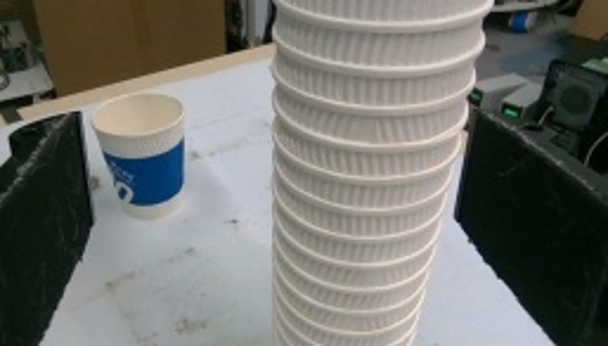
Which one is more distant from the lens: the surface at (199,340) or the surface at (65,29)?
surface at (65,29)
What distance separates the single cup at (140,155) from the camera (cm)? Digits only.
40.0
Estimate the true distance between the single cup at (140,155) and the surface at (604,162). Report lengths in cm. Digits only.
166.6
